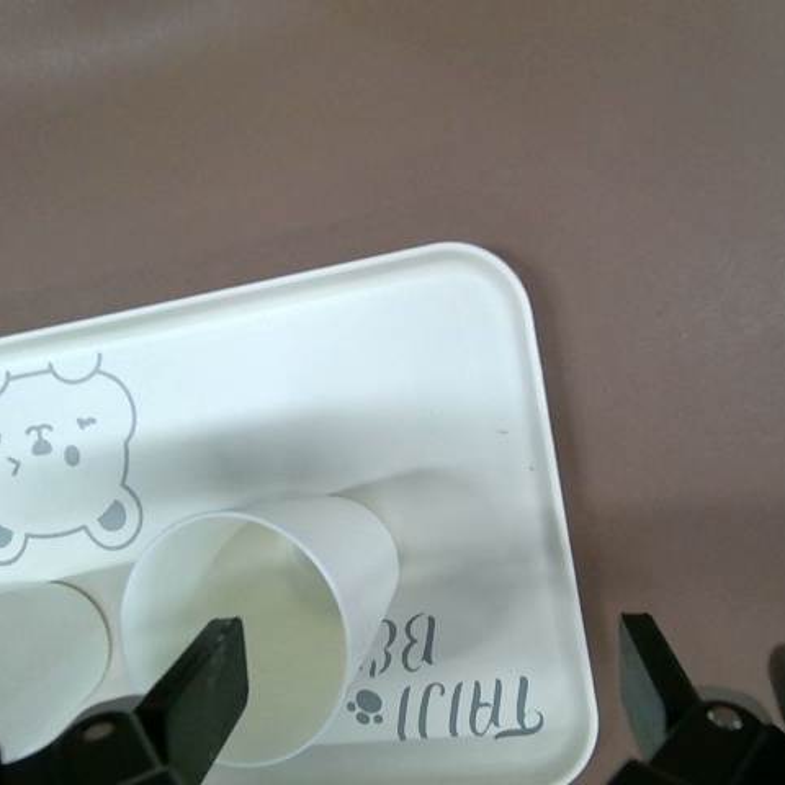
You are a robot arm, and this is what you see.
tool-frame up/down offset to the tray at (357, 376) ... 2.2 inches up
the tray at (357, 376) horizontal side vs hand ... Left
gripper advance to level with the tray at (357, 376) ... 4.3 inches
